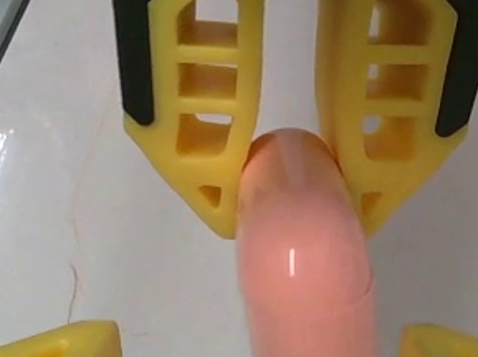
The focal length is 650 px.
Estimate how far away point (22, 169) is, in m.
0.281
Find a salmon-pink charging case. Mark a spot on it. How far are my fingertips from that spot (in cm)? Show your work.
Where the fingertips would meet: at (260, 352), depth ≈ 9.4 cm
Salmon-pink charging case: at (300, 237), depth ≈ 10.0 cm
Ahead = object depth - fingertip depth = 10.0 - 9.4 = 0.6 cm
Right of the fingertips ≈ 0.6 cm
Down from the fingertips ≈ -1.6 cm
Total distance = sqrt(ahead^2 + right^2 + down^2) = sqrt(0.6^2 + 0.6^2 + (-1.6)^2) = 1.8 cm
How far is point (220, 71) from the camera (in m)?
0.122
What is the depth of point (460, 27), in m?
0.112
